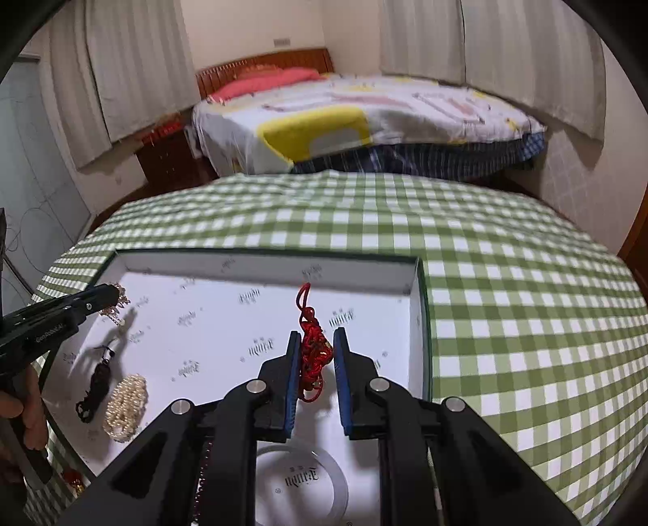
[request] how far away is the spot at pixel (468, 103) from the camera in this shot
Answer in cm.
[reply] 64.7 centimetres
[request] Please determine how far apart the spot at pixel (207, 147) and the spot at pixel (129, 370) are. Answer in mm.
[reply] 1453 millimetres
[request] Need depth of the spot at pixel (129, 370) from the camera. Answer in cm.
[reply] 15.8 centimetres
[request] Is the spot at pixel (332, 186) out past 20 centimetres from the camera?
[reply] yep
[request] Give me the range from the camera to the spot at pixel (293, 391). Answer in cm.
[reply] 7.7 centimetres
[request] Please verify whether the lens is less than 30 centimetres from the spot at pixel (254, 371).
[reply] yep
